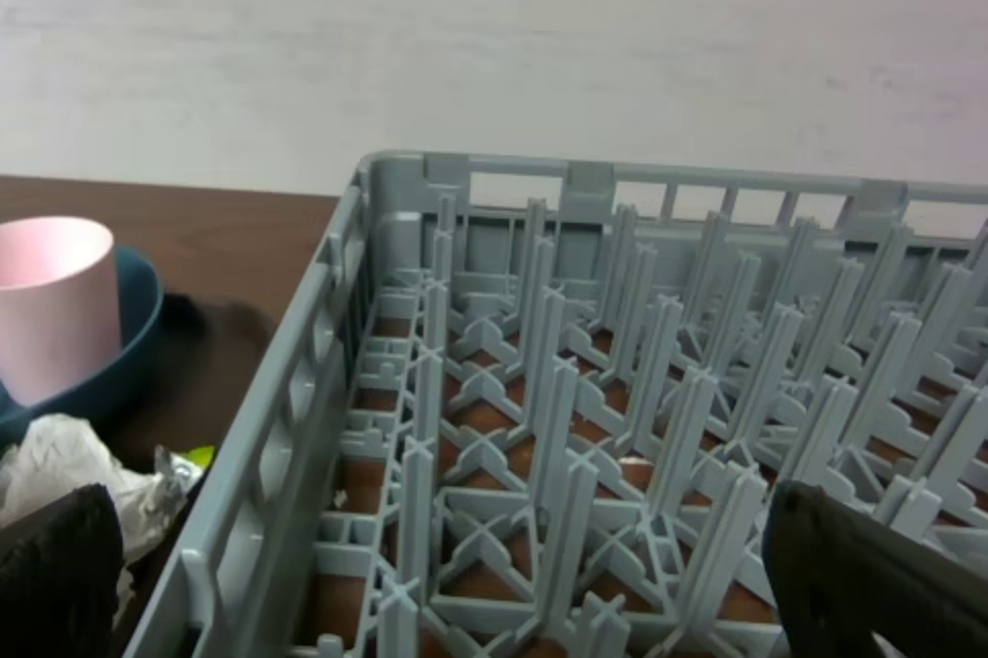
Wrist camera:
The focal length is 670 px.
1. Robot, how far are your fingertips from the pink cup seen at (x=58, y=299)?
~10.6 in
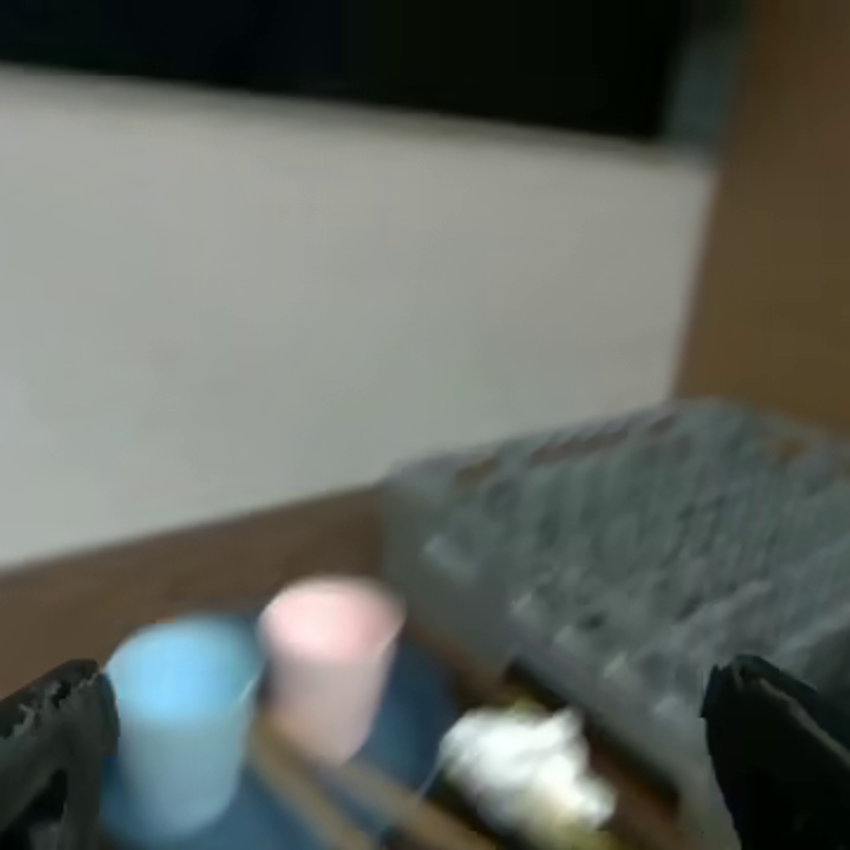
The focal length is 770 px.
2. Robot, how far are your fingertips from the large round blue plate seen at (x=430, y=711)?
~14.7 in
